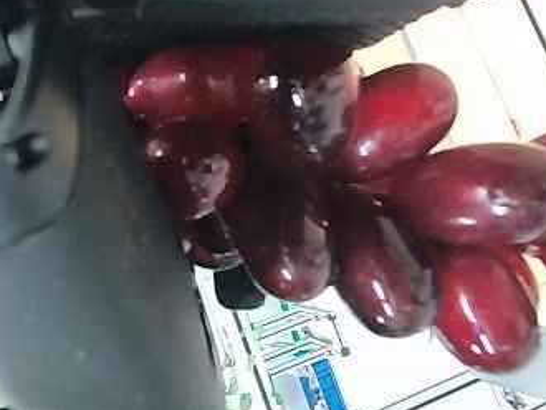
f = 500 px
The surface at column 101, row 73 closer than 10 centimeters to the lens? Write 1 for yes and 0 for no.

1

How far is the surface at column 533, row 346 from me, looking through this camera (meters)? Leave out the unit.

0.113

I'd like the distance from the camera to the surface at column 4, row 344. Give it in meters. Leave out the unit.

0.057

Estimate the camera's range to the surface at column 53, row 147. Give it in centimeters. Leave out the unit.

4.9

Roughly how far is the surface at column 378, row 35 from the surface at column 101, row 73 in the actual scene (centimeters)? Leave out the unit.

4.2

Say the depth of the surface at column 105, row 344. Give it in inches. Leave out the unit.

2.5

